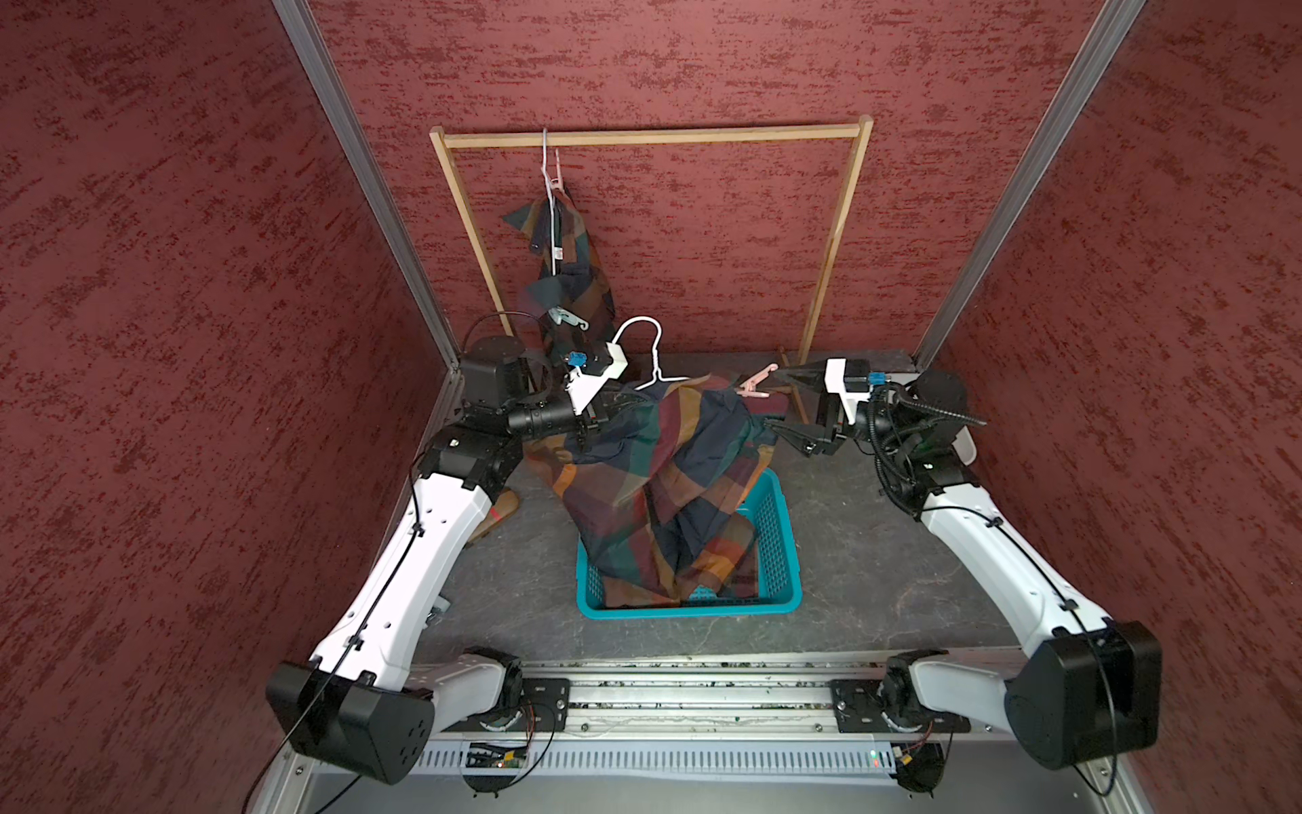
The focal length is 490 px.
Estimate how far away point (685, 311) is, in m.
1.146
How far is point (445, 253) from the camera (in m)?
1.042
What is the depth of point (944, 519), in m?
0.544
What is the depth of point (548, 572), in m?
0.890
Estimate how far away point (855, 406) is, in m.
0.615
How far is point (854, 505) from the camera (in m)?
0.988
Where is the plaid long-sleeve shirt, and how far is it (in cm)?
(654, 486), 76.8 cm
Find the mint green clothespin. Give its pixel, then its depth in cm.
(558, 314), 69.8 cm
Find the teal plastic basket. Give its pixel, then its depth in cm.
(780, 585), 81.6 cm
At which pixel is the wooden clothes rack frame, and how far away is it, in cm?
(858, 130), 69.5 cm
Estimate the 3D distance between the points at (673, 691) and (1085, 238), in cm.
98.1
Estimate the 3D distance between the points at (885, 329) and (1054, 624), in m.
0.885
